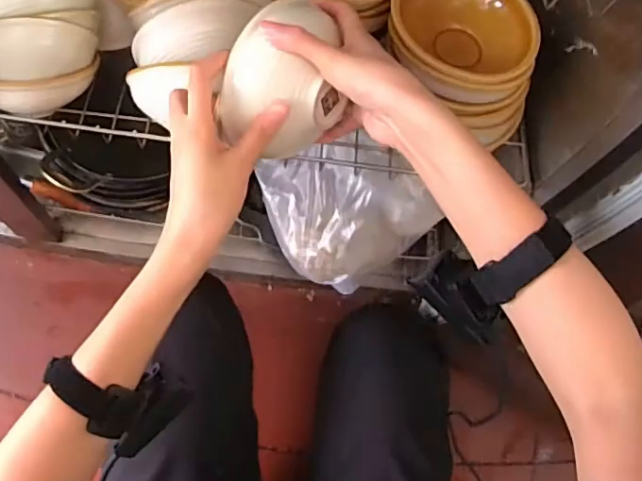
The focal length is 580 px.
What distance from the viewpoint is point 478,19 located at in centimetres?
45.5

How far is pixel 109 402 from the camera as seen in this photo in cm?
32.4

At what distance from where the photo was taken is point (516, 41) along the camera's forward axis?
458 mm

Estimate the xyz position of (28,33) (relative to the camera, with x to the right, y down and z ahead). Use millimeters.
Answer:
(-234, -168, 408)

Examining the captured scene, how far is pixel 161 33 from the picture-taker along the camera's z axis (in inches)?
17.37

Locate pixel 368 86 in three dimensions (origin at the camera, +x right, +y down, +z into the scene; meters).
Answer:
(0.032, -0.095, 0.359)

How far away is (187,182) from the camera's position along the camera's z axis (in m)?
0.360

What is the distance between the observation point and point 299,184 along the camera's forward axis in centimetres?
64.1

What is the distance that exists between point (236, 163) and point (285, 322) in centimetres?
52.9

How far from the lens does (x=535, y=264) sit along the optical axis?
1.049ft

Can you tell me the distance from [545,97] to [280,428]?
0.563 m

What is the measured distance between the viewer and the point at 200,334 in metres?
0.591

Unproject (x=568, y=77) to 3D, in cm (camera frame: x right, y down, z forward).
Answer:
(22.1, -12.8, 45.8)

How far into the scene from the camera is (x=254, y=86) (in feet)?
1.254
